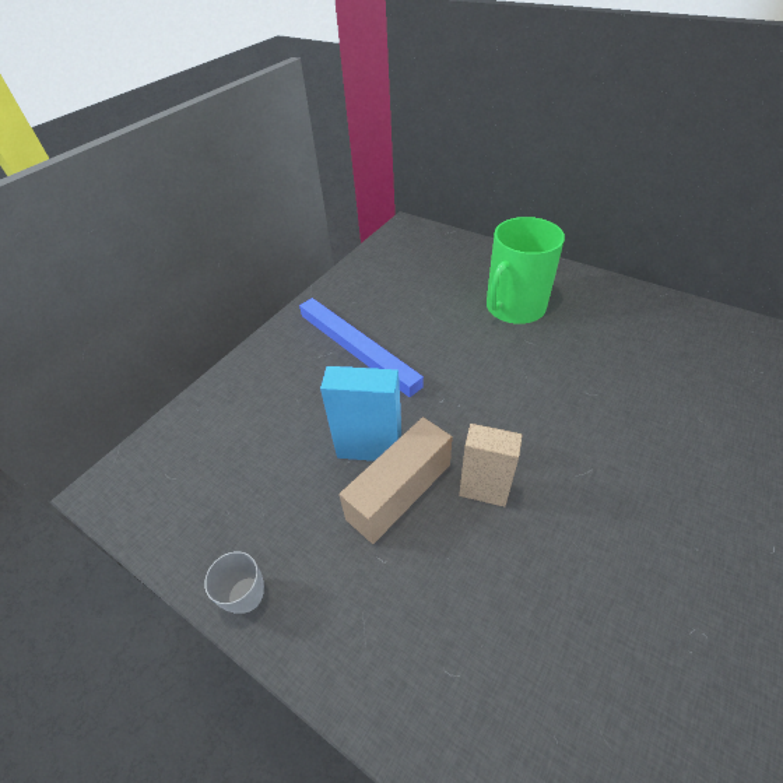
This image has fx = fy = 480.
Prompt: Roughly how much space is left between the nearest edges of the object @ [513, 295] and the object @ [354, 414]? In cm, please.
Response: 25

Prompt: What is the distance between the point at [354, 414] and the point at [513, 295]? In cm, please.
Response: 33

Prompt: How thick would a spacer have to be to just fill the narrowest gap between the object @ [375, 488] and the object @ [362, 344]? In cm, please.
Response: 8

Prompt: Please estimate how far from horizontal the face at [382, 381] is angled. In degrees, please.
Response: 0

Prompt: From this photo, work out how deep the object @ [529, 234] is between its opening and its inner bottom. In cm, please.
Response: 12

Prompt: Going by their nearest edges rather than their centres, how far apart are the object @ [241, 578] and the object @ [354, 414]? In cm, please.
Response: 16

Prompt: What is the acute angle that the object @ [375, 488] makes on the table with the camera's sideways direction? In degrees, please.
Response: 47

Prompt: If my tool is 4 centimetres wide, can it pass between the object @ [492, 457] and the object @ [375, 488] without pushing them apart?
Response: no

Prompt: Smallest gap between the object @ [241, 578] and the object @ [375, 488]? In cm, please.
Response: 10

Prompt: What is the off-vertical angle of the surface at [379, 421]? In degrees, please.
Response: 0

